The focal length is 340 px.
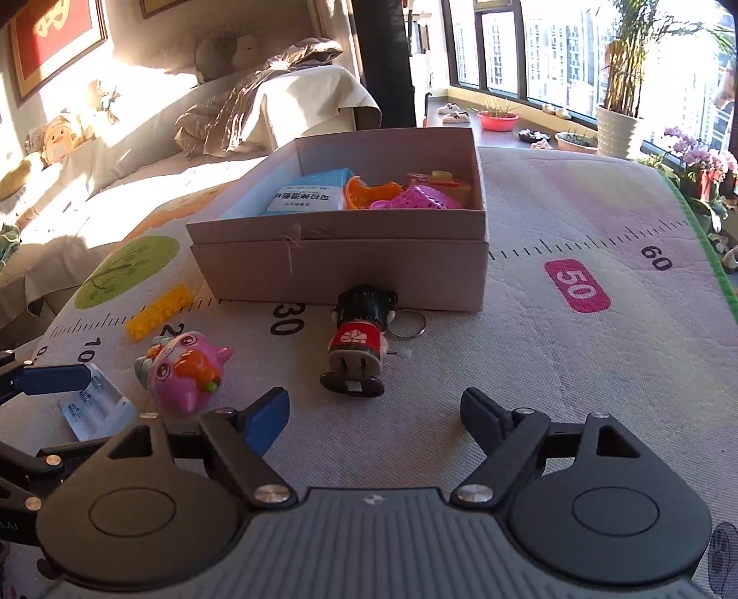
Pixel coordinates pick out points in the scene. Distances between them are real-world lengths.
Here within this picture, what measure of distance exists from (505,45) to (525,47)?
0.997 feet

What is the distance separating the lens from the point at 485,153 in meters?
0.395

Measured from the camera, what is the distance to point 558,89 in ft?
6.838

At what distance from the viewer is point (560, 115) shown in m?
1.959

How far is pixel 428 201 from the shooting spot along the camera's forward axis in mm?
204

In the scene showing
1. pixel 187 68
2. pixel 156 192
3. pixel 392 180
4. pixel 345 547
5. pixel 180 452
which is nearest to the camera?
pixel 345 547

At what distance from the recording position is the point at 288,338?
0.213m

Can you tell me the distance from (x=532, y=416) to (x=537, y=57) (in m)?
3.262

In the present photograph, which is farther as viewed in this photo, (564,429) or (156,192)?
(156,192)

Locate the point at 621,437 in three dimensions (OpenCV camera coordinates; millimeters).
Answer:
(66, 33, 69)

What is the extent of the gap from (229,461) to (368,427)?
0.102 m

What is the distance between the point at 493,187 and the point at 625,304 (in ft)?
0.641

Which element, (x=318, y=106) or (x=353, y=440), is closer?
(x=353, y=440)

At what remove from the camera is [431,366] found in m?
0.183

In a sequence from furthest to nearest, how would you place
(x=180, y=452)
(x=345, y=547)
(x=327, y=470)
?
(x=327, y=470) > (x=180, y=452) > (x=345, y=547)

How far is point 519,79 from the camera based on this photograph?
237.0cm

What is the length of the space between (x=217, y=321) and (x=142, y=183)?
107.3 centimetres

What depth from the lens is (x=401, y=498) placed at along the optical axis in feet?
0.177

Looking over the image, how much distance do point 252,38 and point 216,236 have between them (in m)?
1.566

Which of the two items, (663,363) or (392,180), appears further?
(392,180)

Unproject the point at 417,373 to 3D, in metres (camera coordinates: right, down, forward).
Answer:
(0.024, 0.033, 0.181)

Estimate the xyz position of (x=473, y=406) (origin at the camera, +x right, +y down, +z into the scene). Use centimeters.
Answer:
(3.8, 3.6, 12.3)

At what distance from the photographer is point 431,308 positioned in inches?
8.29
